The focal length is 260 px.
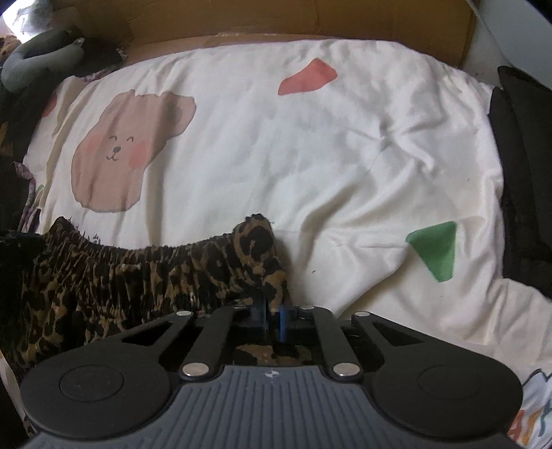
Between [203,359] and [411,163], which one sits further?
[411,163]

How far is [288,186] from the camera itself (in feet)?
0.663

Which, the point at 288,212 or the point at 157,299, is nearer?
the point at 157,299

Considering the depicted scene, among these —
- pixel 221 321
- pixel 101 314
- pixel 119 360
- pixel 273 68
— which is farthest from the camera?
pixel 273 68

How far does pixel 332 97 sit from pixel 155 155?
19.4 cm

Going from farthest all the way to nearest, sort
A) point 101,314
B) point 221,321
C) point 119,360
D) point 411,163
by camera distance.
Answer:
point 411,163
point 101,314
point 221,321
point 119,360

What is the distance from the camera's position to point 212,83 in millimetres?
276

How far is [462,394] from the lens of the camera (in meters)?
0.038

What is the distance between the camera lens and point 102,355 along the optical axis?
0.053 meters

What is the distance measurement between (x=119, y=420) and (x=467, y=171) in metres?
0.264

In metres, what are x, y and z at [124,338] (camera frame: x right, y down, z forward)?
(-0.046, 0.032, 0.065)

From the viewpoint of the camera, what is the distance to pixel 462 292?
143 millimetres

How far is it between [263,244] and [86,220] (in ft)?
0.740

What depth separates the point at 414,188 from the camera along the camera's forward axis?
177 millimetres

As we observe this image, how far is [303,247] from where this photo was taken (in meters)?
0.181

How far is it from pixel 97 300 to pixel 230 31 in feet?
1.592

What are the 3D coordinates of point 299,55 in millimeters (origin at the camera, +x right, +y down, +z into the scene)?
(33, -230, 268)

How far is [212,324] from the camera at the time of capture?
82 mm

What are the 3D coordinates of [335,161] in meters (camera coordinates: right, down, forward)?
(0.051, -0.060, 0.202)

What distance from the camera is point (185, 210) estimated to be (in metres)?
0.211

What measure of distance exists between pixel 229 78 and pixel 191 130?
9.4 cm

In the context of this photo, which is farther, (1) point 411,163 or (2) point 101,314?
(1) point 411,163

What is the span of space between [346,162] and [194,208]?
0.133 meters
